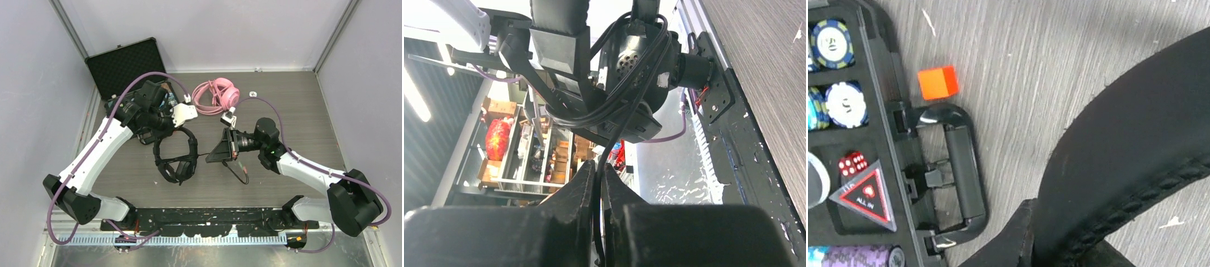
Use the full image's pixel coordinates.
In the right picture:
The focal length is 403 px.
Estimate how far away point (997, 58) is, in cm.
36.4
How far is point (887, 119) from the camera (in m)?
0.343
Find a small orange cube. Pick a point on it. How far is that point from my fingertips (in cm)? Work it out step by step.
Where the fingertips would meet: pixel (1050, 207), depth ≈ 14.9 cm
Small orange cube: pixel (938, 81), depth ≈ 35.5 cm
Forward = object depth - fingertip depth = 35.5 - 14.9 = 20.6 cm
Right of the fingertips ≈ -10.2 cm
Down from the fingertips ≈ -8.7 cm
Distance = sqrt(forward^2 + right^2 + down^2) = sqrt(20.6^2 + (-10.2)^2 + (-8.7)^2) = 24.6 cm
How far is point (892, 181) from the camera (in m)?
0.360
